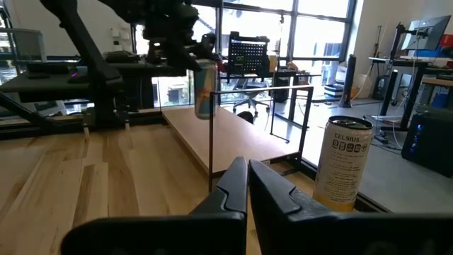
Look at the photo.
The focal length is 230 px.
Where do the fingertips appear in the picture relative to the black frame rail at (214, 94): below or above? below
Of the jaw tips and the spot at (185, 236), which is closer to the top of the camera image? the jaw tips
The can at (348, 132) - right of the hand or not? yes
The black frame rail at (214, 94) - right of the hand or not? no
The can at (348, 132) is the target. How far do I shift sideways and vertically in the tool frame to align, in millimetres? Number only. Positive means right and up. [134, -47]
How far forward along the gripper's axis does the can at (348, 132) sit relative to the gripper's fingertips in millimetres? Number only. 167
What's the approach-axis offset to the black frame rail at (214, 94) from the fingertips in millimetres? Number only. 236
